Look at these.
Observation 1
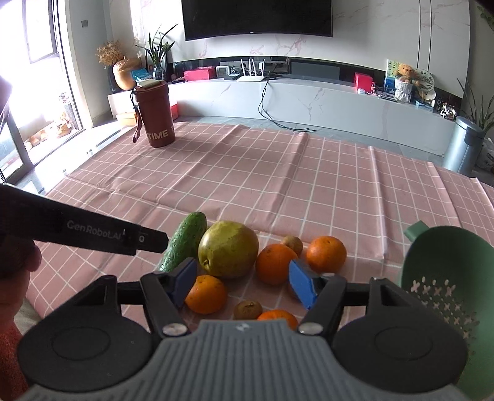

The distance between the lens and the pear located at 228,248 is 22 centimetres.
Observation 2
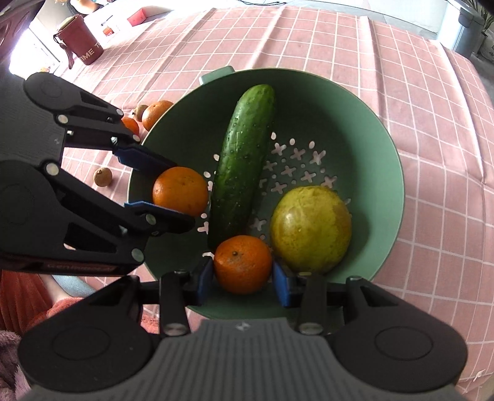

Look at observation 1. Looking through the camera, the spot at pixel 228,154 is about 48 centimetres away.
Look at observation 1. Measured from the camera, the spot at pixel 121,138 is 62 centimetres away.
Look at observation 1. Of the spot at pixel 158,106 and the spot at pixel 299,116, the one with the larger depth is the spot at pixel 299,116.
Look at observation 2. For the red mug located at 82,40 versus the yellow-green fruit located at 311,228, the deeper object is the red mug.
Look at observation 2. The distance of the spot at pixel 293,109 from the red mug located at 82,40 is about 61 centimetres.
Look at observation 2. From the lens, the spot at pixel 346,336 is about 5 centimetres away.
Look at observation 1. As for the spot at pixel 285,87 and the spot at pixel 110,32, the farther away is the spot at pixel 110,32.
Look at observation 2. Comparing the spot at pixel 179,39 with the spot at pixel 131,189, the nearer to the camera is the spot at pixel 131,189.
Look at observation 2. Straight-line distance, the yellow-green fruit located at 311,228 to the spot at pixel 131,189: 13 centimetres.
